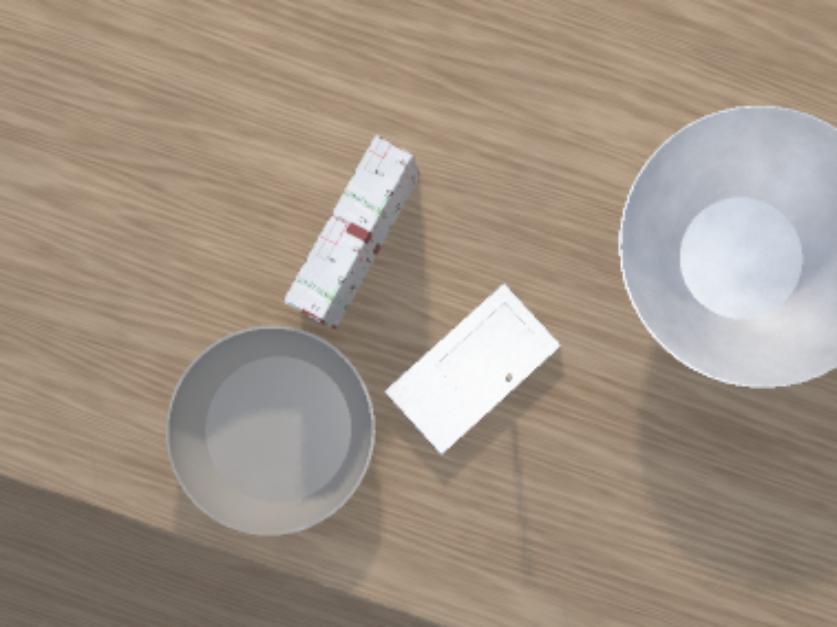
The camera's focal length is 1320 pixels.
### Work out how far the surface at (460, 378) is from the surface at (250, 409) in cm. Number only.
15.6

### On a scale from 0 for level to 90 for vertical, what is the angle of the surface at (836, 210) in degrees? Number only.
53

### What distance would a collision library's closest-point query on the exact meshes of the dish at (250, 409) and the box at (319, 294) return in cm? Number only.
1.0

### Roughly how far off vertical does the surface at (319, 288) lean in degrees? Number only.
90

